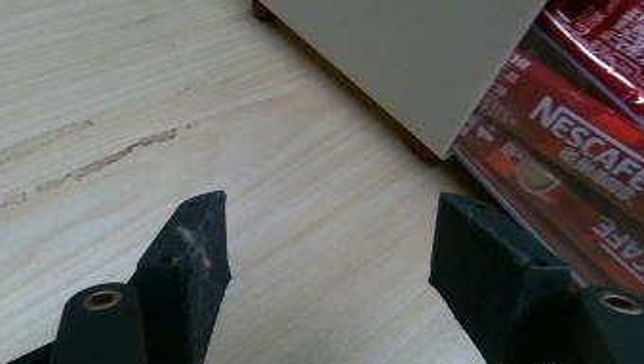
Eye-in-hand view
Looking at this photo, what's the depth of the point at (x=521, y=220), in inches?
Around 6.4 inches.
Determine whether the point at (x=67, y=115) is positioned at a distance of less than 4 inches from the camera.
Nope.
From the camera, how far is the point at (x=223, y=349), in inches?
Around 5.3 inches.
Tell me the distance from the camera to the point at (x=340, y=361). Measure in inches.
Around 5.5 inches.
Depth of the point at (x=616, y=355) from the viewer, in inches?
Around 2.2 inches.
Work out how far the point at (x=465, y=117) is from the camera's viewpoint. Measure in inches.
Around 6.1 inches.
